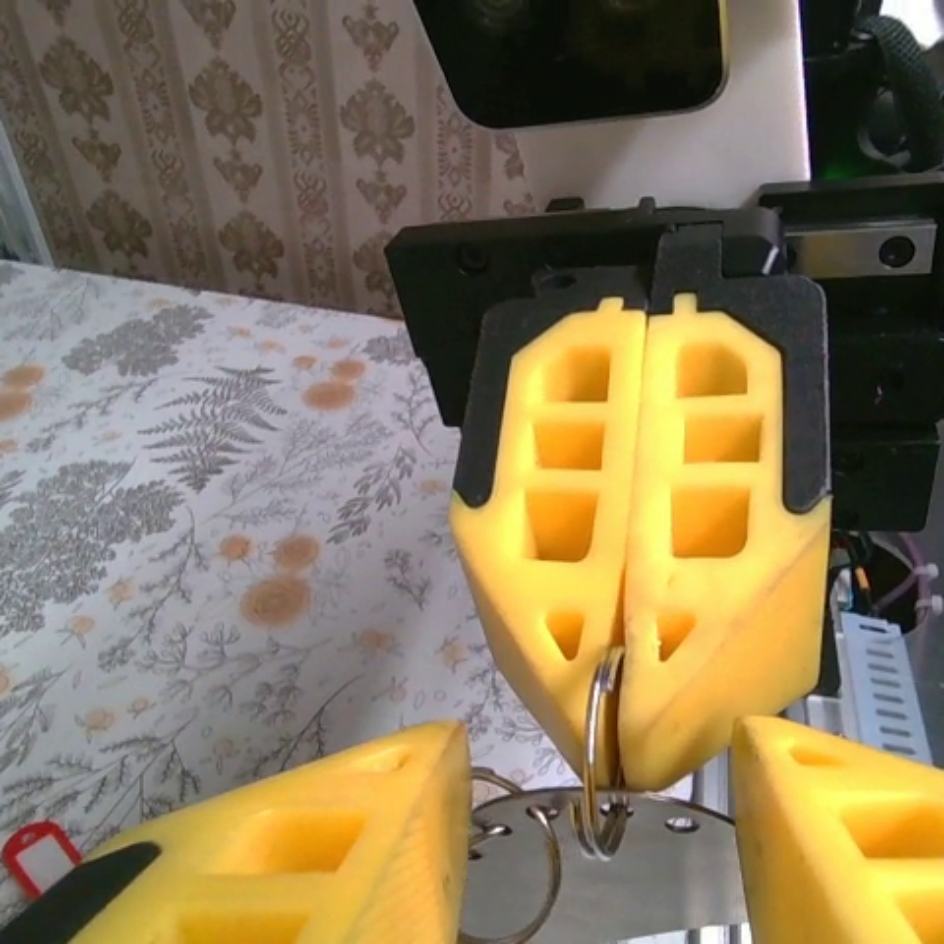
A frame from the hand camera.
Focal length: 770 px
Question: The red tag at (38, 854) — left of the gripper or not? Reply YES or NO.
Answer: YES

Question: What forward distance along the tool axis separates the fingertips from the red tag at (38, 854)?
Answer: 16.0 centimetres

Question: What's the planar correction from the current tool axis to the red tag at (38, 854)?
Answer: left: 24.6 centimetres; down: 22.9 centimetres

